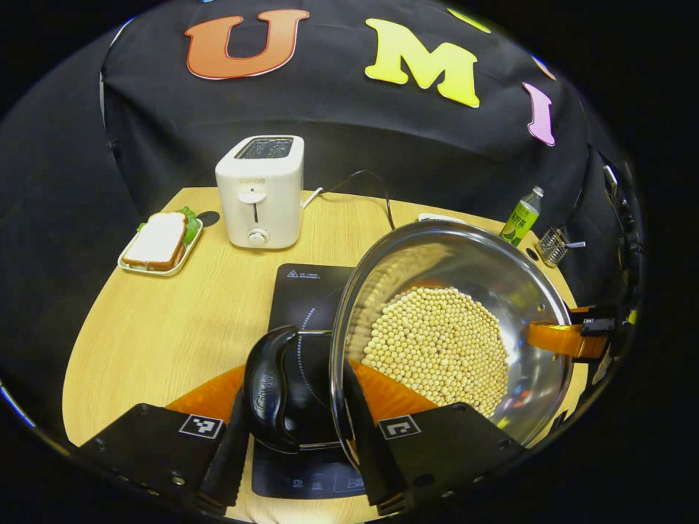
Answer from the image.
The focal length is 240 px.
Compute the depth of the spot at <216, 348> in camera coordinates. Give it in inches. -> The spot at <216, 348> sits about 8.8 inches away.
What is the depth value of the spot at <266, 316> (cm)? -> I'd say 27.4 centimetres.
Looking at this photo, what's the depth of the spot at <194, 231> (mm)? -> Roughly 324 millimetres from the viewpoint.
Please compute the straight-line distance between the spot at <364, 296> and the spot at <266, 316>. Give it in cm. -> Close to 15.1 centimetres.
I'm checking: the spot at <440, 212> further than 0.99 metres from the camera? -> No.
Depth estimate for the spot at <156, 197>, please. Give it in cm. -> Somewhere near 48.7 centimetres.
